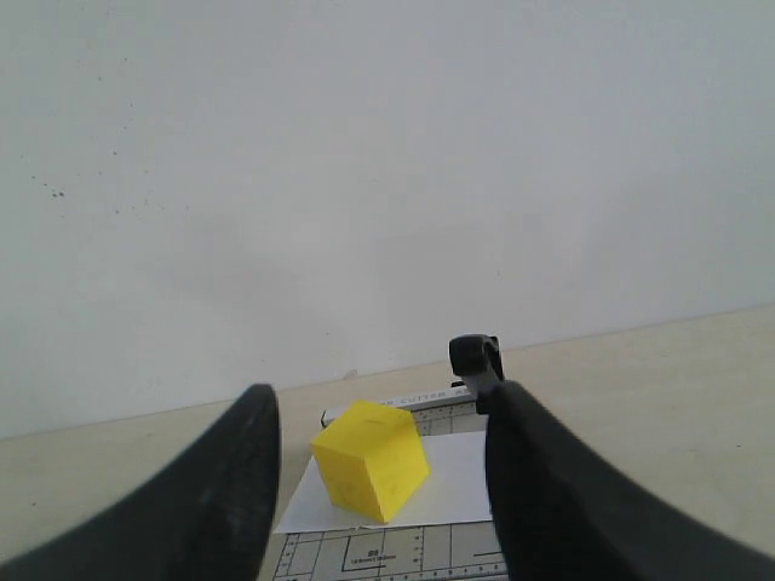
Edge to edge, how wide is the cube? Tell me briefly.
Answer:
Somewhere near 84 mm.
